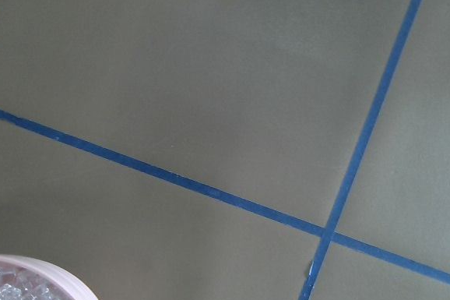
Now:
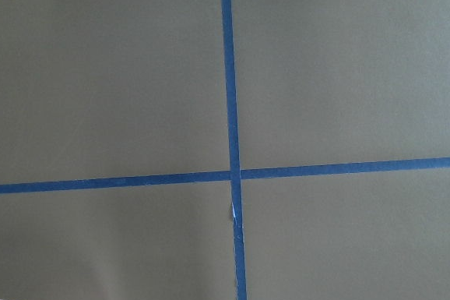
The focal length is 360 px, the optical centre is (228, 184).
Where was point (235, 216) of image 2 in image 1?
[310, 274]
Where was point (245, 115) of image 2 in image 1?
[362, 182]
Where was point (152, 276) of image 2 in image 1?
[206, 296]
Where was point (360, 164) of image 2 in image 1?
[449, 275]
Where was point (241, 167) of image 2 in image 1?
[336, 230]
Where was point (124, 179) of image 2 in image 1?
[219, 192]
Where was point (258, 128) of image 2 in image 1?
[369, 200]
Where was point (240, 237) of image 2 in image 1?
[306, 295]
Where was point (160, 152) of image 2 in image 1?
[265, 181]
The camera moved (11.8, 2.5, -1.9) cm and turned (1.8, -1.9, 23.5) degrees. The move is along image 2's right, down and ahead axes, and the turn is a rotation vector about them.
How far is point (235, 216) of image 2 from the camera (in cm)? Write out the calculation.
Match in image 1: (310, 274)
Lens distortion: small
Without the rotation = (310, 274) rotated by (-1.8, 1.9, -23.5) degrees = (355, 243)
Parallax in x = 355 − 235 = 120 px
Pixels from centre = 355 − 228 = 127 px
Depth = (focal length × move right − pixels from centre × move ahead) / parallax = (360 × 11.8 − 127 × (-1.9)) / 120 = (4248 − (-241.3)) / 120 = 4489.3 / 120 = 37.4 cm
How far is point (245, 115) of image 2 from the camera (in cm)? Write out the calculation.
Match in image 1: (362, 182)
Lens distortion: small
Without the rotation = (362, 182) rotated by (-1.8, 1.9, -23.5) degrees = (365, 137)
Parallax in x = 365 − 245 = 120 px
Pixels from centre = 365 − 228 = 137 px
Depth = (focal length × move right − pixels from centre × move ahead) / parallax = (360 × 11.8 − 137 × (-1.9)) / 120 = (4248 − (-260.3)) / 120 = 4508.3 / 120 = 37.6 cm
